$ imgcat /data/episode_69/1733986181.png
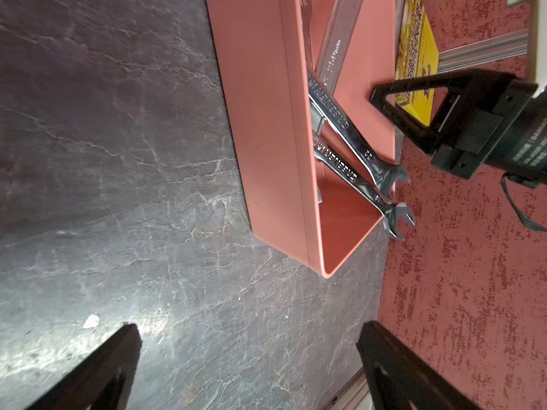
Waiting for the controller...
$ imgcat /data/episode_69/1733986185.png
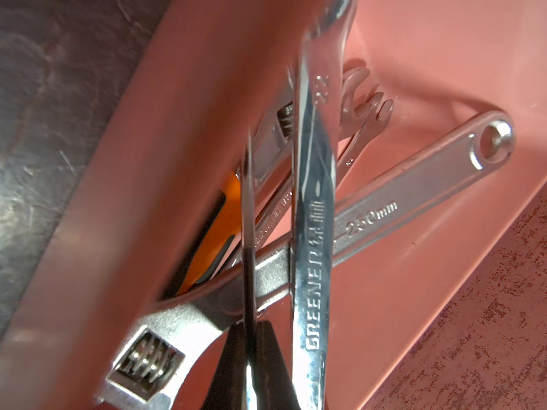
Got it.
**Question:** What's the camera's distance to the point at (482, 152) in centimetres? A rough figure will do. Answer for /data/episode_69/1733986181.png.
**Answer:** about 19 cm

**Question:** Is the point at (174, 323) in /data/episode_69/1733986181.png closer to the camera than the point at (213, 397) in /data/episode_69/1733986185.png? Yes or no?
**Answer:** no

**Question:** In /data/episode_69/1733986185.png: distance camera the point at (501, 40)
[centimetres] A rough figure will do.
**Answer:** about 10 cm

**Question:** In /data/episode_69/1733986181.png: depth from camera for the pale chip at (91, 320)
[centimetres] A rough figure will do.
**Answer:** about 14 cm

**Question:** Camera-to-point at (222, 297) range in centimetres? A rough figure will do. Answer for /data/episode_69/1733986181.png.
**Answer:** about 21 cm

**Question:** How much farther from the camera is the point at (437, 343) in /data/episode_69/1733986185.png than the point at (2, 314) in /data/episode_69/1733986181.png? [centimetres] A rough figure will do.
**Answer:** 45 cm

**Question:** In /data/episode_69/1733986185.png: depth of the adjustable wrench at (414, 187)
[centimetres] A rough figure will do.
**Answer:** about 11 cm

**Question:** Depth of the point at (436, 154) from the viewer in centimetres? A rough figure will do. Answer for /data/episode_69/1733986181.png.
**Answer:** about 21 cm

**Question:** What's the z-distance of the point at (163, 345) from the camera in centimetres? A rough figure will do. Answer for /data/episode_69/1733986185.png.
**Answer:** about 9 cm

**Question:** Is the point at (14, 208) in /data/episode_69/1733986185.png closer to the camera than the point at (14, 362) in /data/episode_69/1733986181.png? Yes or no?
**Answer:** yes

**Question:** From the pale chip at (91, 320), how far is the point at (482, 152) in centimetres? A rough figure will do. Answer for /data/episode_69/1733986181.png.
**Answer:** about 30 cm

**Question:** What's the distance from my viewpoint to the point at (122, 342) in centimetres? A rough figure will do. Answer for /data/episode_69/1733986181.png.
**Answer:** about 8 cm

